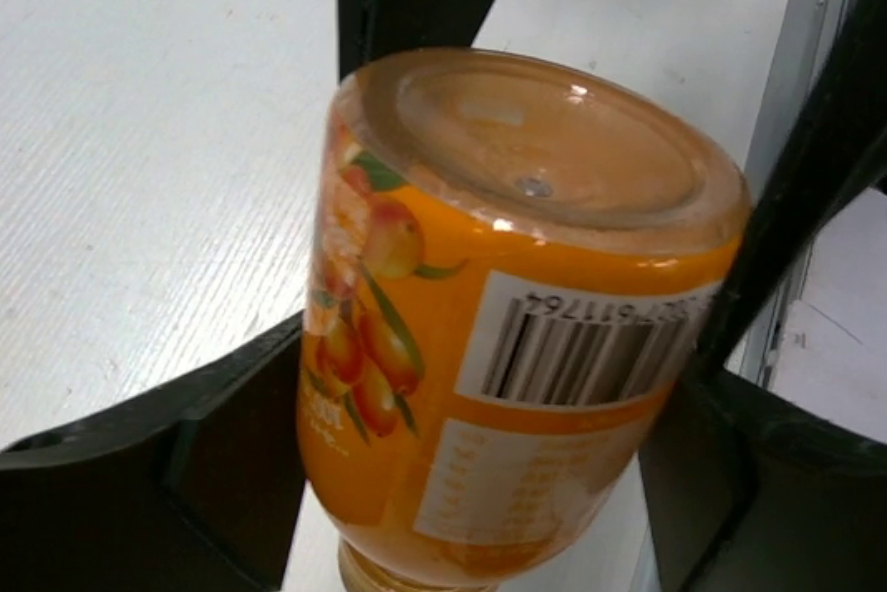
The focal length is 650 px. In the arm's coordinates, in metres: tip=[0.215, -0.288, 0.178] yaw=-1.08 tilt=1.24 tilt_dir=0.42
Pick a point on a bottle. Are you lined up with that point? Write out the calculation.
Bottle: pixel (529, 231)
Where the gripper would land if it went straight down: (476, 328)
Error right in the image ≈ -0.007 m (measured in the arm's xy plane; from this camera angle, the point appears right of the landing spot)
Error up in the image ≈ -0.007 m (measured in the arm's xy plane; from this camera angle, the point appears above the landing spot)
Image right, in the arm's axes = (cos(yaw), sin(yaw)) = (cos(-1.08), sin(-1.08)) = (0.471, -0.882)
Image up, in the arm's axes = (-sin(yaw), cos(yaw)) = (0.882, 0.471)
Move = error right × image right + error up × image up = -0.007 × (0.471, -0.882) + (-0.007) × (0.882, 0.471) = (-0.009, 0.003) m
New position = tip + move = (0.215, -0.288) + (-0.009, 0.003) = (0.206, -0.285) m
Distance to move = √((-0.009)² + 0.003²) = 0.009 m
Lined up (within 0.02 m)? 0.009 < 0.02, so yes
